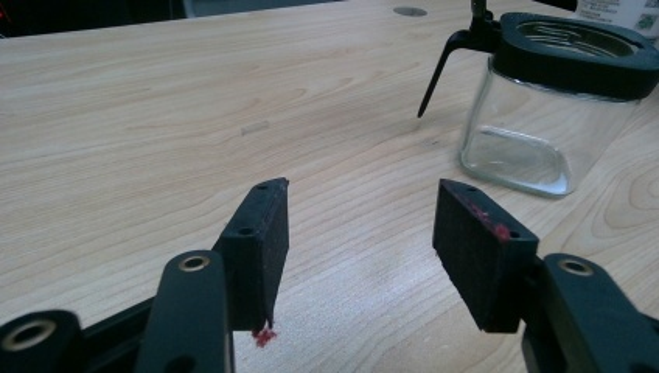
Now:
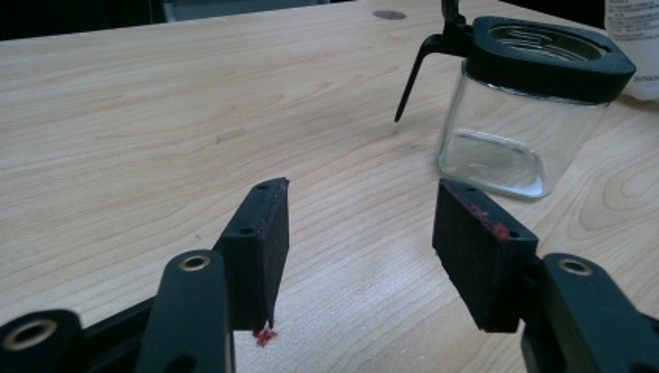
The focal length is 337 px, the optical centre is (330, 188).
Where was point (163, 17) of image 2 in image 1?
[183, 13]
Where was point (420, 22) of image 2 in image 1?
[441, 19]
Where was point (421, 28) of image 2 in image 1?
[442, 25]
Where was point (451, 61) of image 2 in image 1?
[475, 57]
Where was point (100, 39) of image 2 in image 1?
[128, 34]
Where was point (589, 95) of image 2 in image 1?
[620, 92]
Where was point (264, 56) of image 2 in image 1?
[287, 52]
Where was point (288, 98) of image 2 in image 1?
[310, 93]
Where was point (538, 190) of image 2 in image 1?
[562, 187]
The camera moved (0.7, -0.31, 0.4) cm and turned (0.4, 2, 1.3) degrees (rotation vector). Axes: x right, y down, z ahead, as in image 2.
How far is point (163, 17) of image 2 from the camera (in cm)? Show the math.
In image 1: (183, 13)
Lens distortion: small
Without the rotation = (183, 13) rotated by (-0.4, -2, -1.3) degrees = (165, 17)
Parallax in x = 165 − 163 = 2 px, too small to triangulate
Depth ≈ 140.2 cm
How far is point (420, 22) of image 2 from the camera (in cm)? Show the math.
In image 1: (441, 19)
Lens distortion: small
Without the rotation = (441, 19) rotated by (-0.4, -2, -1.3) degrees = (424, 21)
Parallax in x = 424 − 420 = 4 px, too small to triangulate
Depth ≈ 46.7 cm
